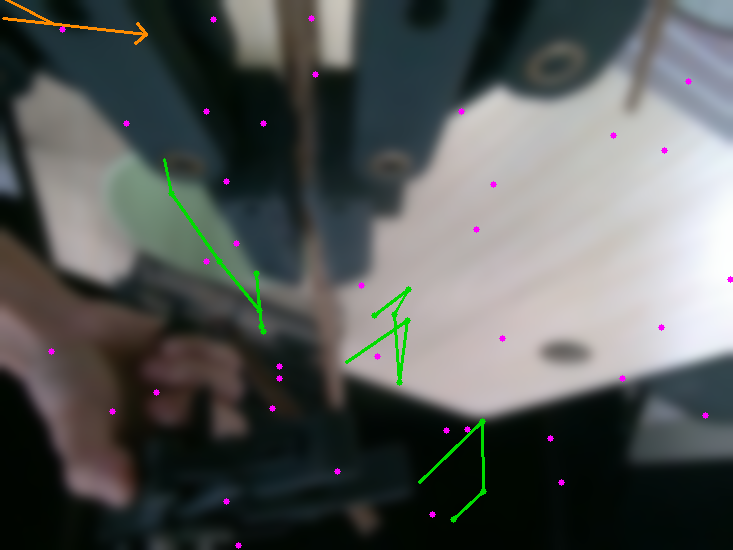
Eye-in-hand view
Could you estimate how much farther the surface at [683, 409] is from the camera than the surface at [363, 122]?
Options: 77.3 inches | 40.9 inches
40.9 inches
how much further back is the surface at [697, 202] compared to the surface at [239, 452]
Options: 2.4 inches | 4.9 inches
4.9 inches
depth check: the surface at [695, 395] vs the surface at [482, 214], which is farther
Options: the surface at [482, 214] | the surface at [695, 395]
the surface at [695, 395]
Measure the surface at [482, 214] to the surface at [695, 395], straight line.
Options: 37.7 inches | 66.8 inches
37.7 inches
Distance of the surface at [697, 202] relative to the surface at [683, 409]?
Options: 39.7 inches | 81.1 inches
39.7 inches
